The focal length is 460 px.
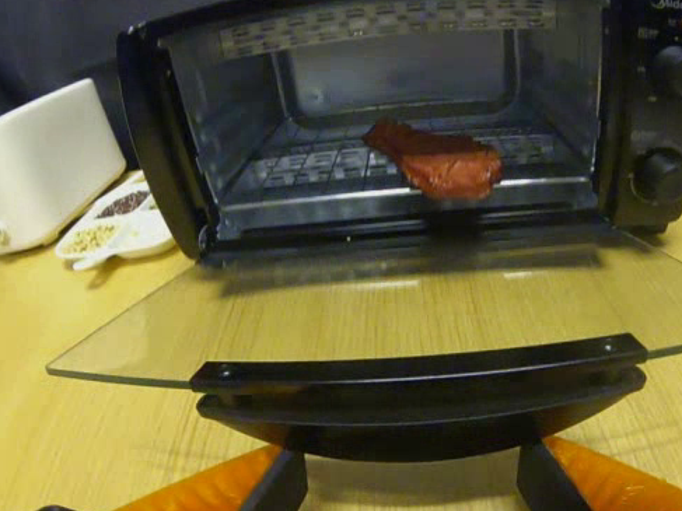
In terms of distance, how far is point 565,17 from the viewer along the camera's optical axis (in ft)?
0.71

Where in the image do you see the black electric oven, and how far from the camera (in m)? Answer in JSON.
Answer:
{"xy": [422, 108], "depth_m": 0.402}

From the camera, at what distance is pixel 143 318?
11.18 inches

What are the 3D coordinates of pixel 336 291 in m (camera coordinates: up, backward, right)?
(-0.025, -0.272, -0.003)

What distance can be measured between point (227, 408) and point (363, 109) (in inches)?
14.56

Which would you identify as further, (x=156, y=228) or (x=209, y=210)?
(x=156, y=228)

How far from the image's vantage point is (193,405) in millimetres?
214

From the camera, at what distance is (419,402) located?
0.332ft

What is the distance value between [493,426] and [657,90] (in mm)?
211

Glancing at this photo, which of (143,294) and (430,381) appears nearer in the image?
(430,381)

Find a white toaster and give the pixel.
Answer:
[31,165]

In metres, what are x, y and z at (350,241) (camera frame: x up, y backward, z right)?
(0.010, -0.268, 0.006)

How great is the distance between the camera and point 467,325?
226mm

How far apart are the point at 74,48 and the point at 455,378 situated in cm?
70.3

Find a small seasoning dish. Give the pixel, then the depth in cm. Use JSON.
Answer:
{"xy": [119, 223], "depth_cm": 39.2}

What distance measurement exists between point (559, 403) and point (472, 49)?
0.41 metres

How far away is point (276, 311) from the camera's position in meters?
0.27

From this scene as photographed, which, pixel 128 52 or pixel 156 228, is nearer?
pixel 128 52

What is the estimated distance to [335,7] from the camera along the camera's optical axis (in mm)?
189

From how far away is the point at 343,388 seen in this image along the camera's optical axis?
0.338ft
